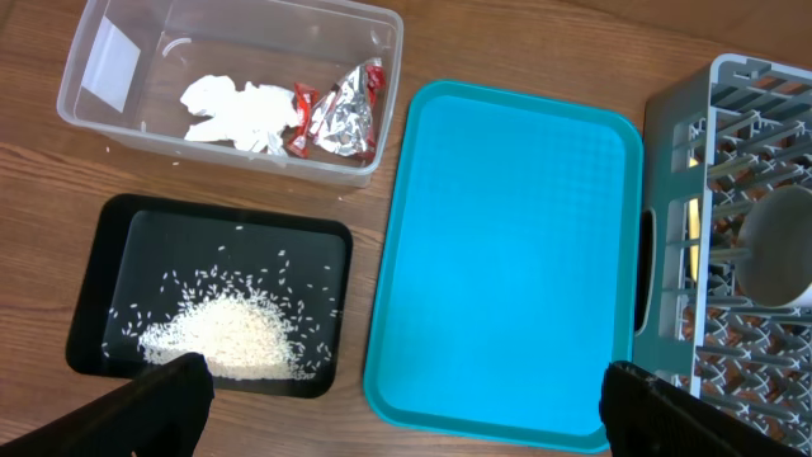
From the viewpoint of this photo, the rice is 18.1 in away.
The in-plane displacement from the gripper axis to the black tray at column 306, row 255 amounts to 4.6 in to the left and 6.6 in down.
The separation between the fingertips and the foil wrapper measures 17.0 in.
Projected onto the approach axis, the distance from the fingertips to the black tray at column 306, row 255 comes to 13.7 in.
